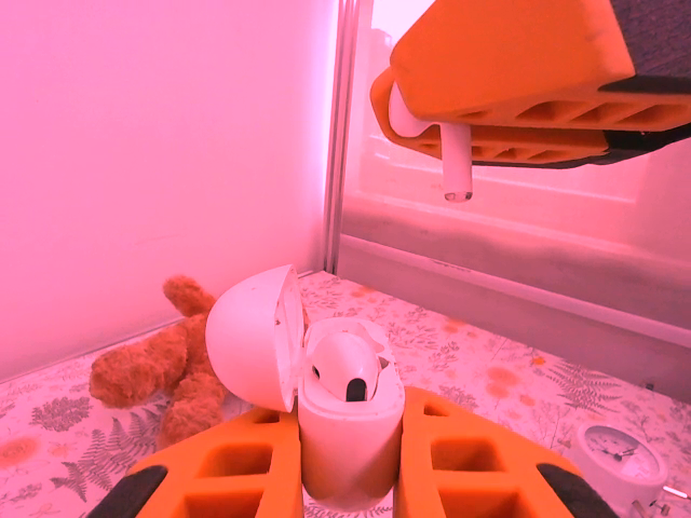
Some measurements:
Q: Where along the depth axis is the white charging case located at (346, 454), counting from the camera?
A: roughly 0.072 meters
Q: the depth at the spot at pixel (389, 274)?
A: roughly 0.976 meters
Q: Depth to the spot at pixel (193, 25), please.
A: roughly 0.639 meters
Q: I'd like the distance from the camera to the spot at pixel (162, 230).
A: roughly 0.697 meters
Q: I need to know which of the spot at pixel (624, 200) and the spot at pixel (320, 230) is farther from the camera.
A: the spot at pixel (320, 230)
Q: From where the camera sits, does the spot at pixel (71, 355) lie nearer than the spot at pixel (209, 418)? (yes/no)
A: no
